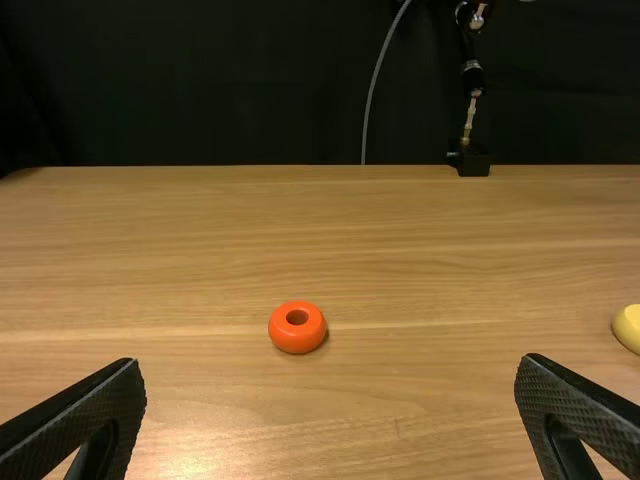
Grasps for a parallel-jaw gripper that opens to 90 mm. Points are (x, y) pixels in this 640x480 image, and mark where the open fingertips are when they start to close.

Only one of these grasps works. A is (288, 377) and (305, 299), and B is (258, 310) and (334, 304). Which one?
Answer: A

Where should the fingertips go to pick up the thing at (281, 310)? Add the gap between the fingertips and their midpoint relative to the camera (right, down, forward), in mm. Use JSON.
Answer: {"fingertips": [[255, 335], [338, 332]], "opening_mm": 63, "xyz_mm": [-20, 73, 299]}

